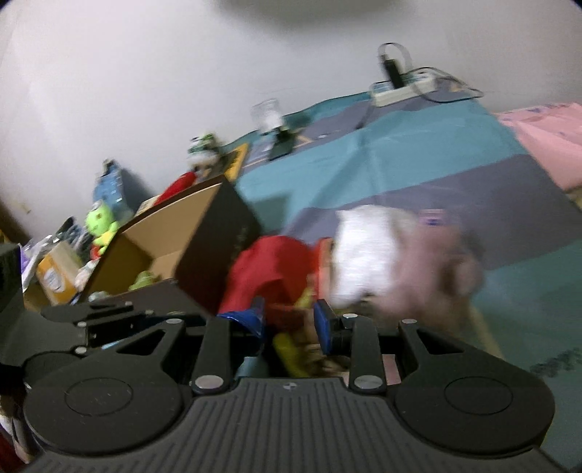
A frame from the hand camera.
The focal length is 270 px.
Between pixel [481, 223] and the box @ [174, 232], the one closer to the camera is pixel [481, 223].
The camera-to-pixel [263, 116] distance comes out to 591 millimeters.
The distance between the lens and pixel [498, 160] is 278 millimeters.
